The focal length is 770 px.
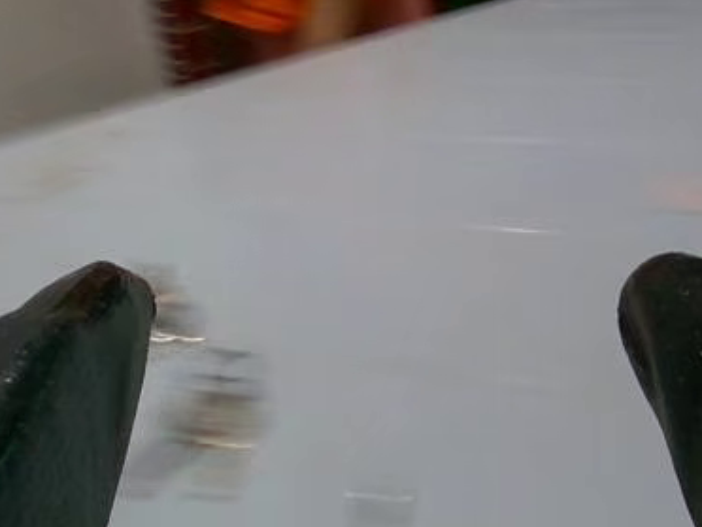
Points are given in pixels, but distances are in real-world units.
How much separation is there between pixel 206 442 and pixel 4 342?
0.699 ft

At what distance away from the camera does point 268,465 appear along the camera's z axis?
0.266 m

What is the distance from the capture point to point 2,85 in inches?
35.00

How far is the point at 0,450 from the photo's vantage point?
0.063 metres

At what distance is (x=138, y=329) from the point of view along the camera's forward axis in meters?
0.098

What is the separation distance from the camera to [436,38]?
771mm

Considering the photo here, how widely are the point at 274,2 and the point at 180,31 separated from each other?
13.3 cm

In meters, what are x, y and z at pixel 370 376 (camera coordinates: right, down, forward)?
(0.008, 0.044, 0.303)

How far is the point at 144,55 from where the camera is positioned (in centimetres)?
95.0

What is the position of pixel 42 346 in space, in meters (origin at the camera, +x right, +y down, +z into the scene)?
(-0.030, 0.008, 0.073)

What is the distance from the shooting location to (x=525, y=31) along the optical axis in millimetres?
790

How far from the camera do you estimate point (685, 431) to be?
88 millimetres

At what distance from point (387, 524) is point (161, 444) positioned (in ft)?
0.299

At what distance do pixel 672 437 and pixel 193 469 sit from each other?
0.205 meters

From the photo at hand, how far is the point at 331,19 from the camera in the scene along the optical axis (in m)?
0.856

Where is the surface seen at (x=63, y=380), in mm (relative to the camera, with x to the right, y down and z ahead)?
(-27, 11, 73)
